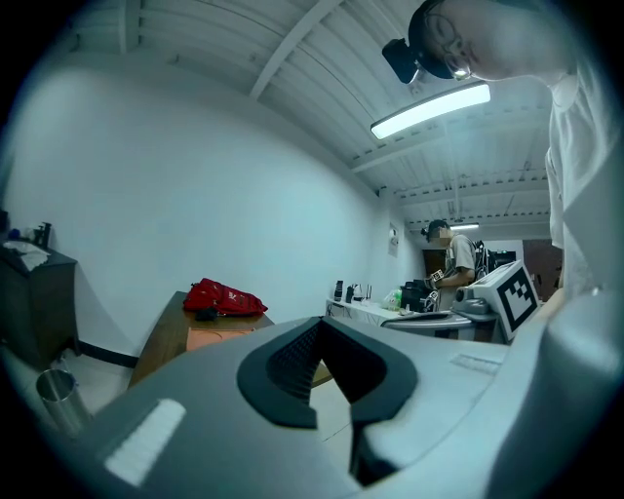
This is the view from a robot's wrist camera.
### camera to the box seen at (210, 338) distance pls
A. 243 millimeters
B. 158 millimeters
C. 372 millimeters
C

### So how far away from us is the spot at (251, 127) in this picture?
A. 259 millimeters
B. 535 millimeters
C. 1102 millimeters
C

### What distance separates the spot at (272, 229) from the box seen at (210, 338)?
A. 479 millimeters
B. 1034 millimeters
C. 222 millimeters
B

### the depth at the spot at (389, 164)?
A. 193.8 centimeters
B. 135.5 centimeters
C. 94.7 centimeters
A

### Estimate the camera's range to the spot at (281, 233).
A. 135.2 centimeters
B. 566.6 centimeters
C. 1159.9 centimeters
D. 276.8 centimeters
A

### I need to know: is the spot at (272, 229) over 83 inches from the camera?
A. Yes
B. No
B

